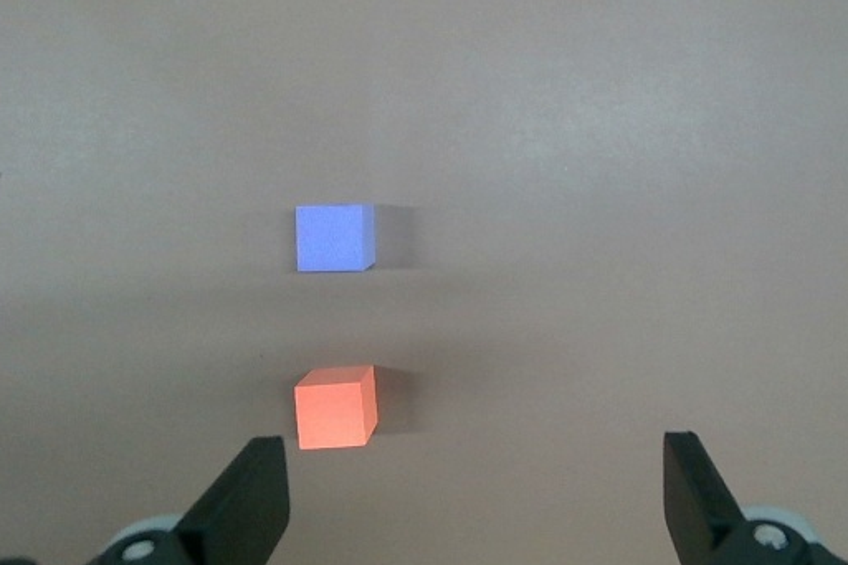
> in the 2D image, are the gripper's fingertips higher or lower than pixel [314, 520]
The gripper's fingertips are higher in the 2D image.
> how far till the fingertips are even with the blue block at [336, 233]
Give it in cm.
That'd be 42.0 cm.
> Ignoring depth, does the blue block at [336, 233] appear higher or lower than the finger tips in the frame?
The blue block at [336, 233] is higher in the frame.
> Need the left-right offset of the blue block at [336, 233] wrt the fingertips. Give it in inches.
Approximately 5.9 in left.
